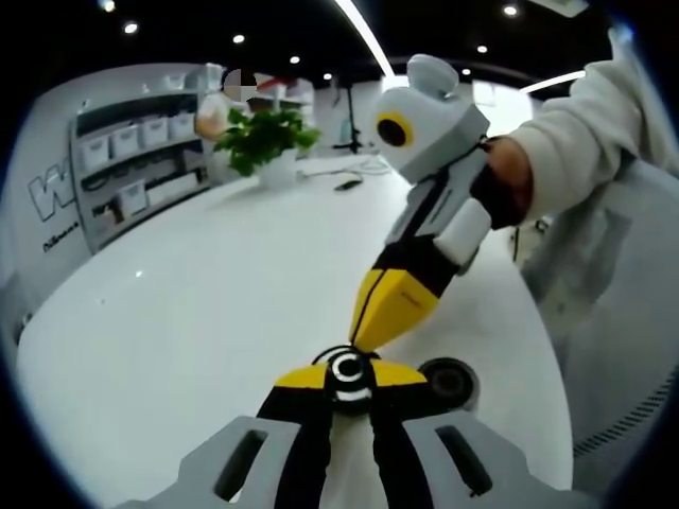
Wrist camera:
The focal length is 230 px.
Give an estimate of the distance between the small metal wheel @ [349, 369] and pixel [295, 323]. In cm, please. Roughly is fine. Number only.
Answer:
8
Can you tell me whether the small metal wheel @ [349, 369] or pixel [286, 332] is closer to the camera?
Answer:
small metal wheel @ [349, 369]
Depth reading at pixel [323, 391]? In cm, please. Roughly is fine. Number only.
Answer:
8
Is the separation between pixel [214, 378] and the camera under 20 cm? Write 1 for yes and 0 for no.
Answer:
1
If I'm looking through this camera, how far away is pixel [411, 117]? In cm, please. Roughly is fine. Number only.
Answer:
12
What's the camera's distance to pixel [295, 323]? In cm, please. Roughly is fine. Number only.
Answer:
18
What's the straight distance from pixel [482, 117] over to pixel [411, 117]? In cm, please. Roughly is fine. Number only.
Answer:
5
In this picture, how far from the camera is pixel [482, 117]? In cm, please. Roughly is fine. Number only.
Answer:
11
